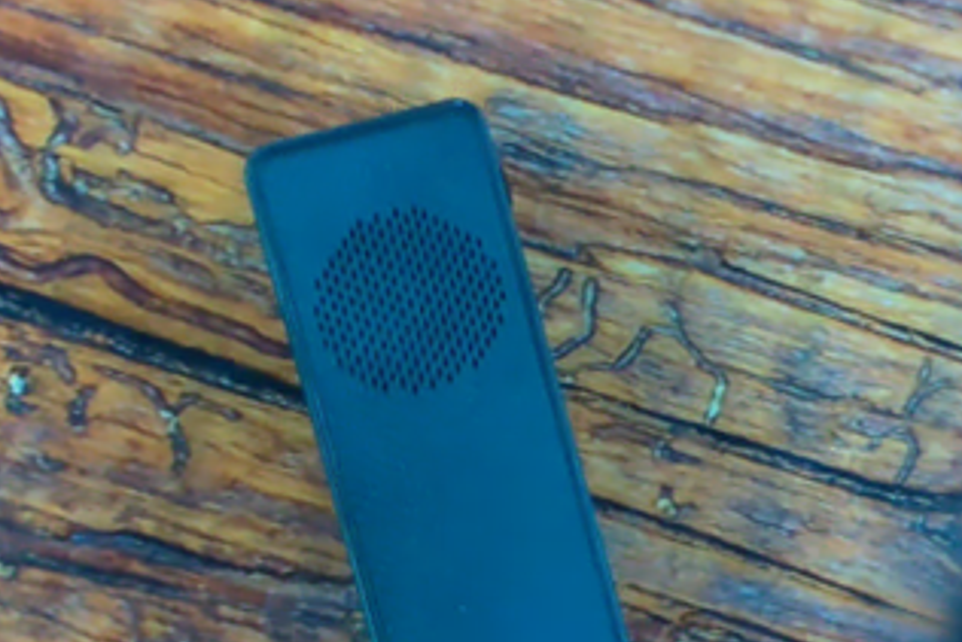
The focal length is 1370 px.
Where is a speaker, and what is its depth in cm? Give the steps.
Pixel: (379, 193)
Endpoints: (321, 448), (556, 385)
Size in pixels = sqrt((556 - 321)^2 + (448 - 385)^2) = 243 px
True size: about 5.8 cm
Depth = focal length * true size / size in pixels = 1370 * 5.8 / 243 = 32.7 cm
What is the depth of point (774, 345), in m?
0.388
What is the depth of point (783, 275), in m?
0.388
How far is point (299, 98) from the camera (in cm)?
38.2
